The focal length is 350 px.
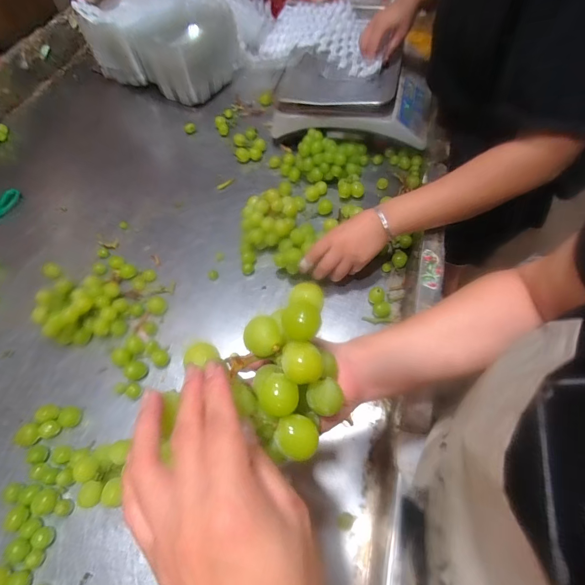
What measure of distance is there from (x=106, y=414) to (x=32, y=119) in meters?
0.81

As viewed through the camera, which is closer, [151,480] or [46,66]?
[151,480]

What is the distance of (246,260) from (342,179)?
0.847ft

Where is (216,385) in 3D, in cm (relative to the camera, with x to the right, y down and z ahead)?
(-4.2, 5.2, 19.3)

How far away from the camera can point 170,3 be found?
78.4 centimetres

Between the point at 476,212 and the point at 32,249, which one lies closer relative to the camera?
the point at 476,212

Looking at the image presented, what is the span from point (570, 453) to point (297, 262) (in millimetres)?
431

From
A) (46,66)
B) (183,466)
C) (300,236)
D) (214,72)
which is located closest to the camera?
(183,466)

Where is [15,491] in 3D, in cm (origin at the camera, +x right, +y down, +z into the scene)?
(-34.9, 25.1, 43.6)

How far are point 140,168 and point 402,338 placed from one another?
2.327 feet

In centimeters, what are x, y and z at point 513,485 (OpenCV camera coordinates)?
(8.7, 7.6, 13.7)

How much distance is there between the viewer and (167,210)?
737 mm

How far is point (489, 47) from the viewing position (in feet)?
1.65

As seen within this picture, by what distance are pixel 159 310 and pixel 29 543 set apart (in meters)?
0.32

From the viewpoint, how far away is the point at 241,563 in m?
0.14

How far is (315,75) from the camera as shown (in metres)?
0.70

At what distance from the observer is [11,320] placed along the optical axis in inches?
22.62

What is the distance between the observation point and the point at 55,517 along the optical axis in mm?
427

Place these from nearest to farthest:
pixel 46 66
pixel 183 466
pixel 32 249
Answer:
pixel 183 466 → pixel 32 249 → pixel 46 66

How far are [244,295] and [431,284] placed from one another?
296 millimetres

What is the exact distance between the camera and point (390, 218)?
51.0 cm

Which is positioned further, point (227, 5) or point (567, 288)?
point (227, 5)

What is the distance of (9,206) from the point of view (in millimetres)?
699
